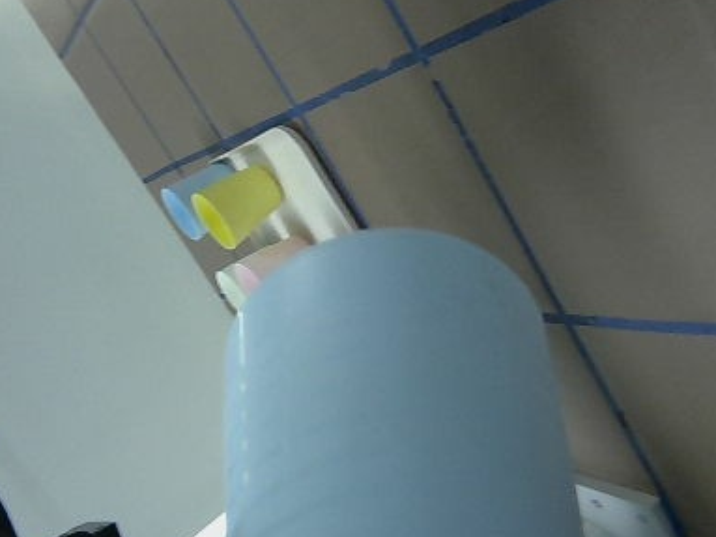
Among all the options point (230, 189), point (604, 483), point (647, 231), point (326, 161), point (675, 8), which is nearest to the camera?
point (675, 8)

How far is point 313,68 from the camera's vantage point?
2.585 ft

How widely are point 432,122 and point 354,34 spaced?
0.096m

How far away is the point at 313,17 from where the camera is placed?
73.4 centimetres

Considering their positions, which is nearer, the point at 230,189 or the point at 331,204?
the point at 331,204

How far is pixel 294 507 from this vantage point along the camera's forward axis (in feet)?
0.441

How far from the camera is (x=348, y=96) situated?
2.512 ft

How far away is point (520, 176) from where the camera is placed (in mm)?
639

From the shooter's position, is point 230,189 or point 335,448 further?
point 230,189

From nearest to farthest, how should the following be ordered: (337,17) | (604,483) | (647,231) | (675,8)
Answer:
(675,8), (647,231), (337,17), (604,483)

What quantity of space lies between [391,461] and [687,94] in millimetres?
404

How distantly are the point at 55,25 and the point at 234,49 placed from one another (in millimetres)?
595

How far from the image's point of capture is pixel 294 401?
0.481 feet

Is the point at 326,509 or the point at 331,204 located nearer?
the point at 326,509

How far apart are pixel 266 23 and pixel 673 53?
1.439 ft

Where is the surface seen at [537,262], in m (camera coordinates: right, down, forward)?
(0.141, -0.004, 0.688)

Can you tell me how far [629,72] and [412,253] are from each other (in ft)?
1.256

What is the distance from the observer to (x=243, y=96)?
3.105 ft

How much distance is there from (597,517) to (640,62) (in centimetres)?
51.6

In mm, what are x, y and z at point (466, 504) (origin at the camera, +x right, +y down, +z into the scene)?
(16, 35, 129)

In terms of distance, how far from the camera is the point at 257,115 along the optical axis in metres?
0.947

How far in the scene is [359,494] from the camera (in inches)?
5.13

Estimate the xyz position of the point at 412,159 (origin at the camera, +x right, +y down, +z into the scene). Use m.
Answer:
(0.046, -0.092, 0.745)
